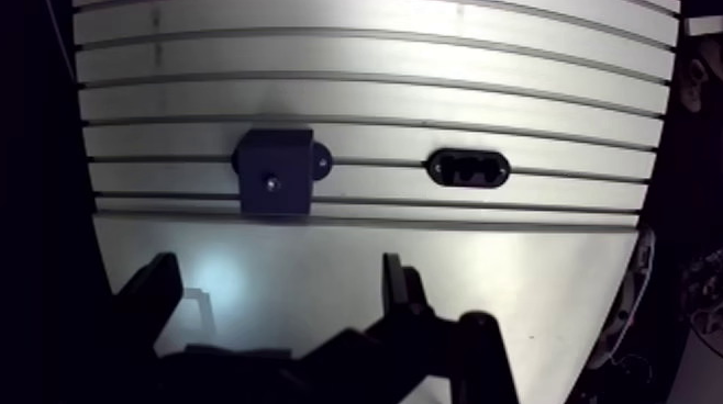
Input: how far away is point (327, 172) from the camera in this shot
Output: 488 millimeters
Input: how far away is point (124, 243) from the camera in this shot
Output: 509 millimeters
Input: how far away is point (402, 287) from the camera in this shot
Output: 139 millimeters
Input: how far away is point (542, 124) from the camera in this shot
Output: 483 millimeters
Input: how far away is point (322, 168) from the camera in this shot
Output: 484 millimeters
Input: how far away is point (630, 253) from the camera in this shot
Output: 552 millimeters
